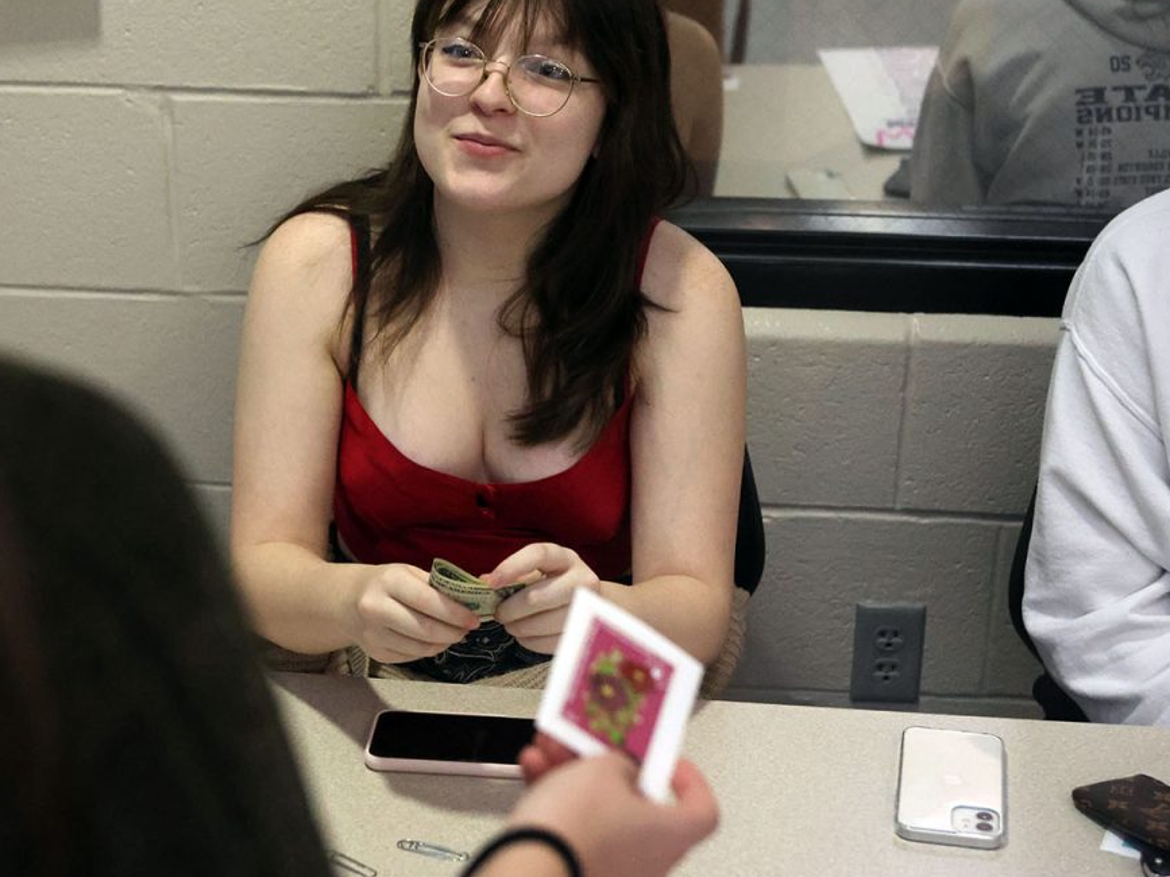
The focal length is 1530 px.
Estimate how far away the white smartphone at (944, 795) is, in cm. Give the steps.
Opposite edges: (952, 729), (952, 846)
True size across the view ~ 10.1 cm
Apparent size = 846 - 729 = 117 px
Distance from the camera = focal length * true size / apparent size = 1530 * 10.1 / 117 = 132.1 cm
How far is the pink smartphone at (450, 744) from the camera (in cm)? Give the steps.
Opposite edges: (368, 736), (529, 745)
True size across the view ~ 14.7 cm
Apparent size = sqrt((529 - 368)**2 + (745 - 736)**2) = 161 px
Distance from the camera = focal length * true size / apparent size = 1530 * 14.7 / 161 = 139.7 cm
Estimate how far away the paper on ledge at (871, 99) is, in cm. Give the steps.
Opposite edges: (818, 57), (937, 57)
True size across the view ~ 17.9 cm
Apparent size = 937 - 818 = 119 px
Distance from the camera = focal length * true size / apparent size = 1530 * 17.9 / 119 = 230.1 cm
